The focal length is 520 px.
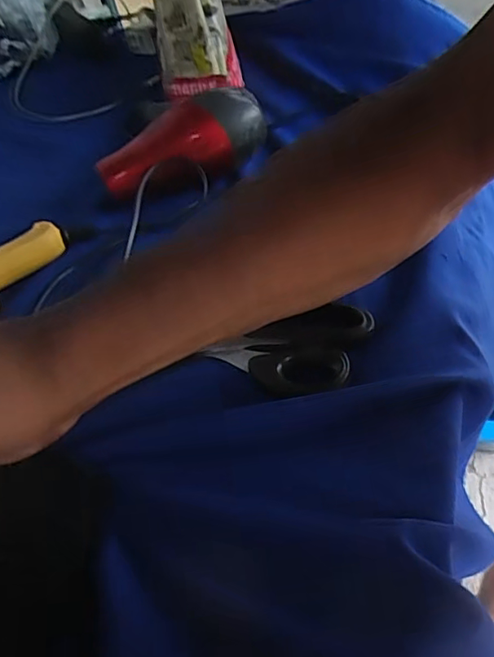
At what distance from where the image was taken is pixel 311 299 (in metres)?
0.267

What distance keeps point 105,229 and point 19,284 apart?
79 mm

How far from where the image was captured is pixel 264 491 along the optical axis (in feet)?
0.899

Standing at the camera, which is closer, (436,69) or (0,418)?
(0,418)

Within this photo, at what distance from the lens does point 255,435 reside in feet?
0.991

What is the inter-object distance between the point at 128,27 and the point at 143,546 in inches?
27.79

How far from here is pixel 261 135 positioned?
48.7cm

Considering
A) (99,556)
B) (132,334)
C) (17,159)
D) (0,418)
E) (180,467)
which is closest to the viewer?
(0,418)

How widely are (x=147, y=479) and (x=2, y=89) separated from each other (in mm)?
586

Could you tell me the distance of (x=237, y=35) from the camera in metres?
0.706

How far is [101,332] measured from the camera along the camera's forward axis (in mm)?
216

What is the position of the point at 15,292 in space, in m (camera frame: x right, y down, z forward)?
(-0.164, -0.020, 0.432)

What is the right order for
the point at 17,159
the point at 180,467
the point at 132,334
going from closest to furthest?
the point at 132,334 → the point at 180,467 → the point at 17,159

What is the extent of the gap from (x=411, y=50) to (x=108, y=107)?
33.5cm

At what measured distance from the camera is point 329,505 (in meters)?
0.260

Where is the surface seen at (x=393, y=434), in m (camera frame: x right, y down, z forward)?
(0.088, 0.064, 0.293)

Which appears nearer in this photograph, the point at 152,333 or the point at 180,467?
the point at 152,333

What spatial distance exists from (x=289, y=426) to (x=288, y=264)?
0.336ft

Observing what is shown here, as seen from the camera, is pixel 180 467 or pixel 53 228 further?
pixel 53 228

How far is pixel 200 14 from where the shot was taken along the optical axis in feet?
1.846

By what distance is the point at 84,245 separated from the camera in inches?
18.03

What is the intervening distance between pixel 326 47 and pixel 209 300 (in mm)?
494

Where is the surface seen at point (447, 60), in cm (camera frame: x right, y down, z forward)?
(10.0, -12.7, 26.1)
